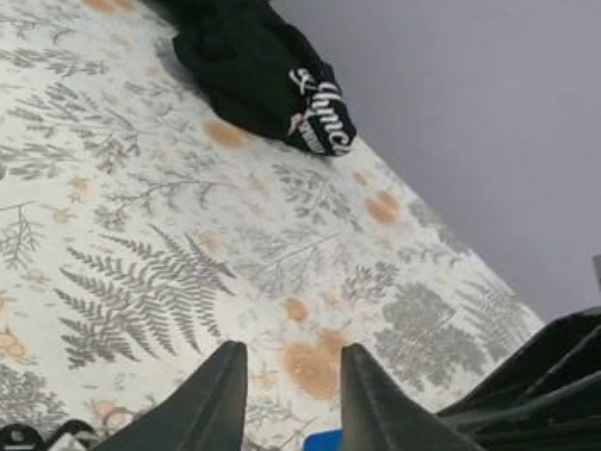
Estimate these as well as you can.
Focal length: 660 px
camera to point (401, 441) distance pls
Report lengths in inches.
approximately 3.5 inches
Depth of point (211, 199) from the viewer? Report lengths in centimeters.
approximately 52.3 centimeters
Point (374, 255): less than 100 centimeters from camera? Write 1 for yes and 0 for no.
1
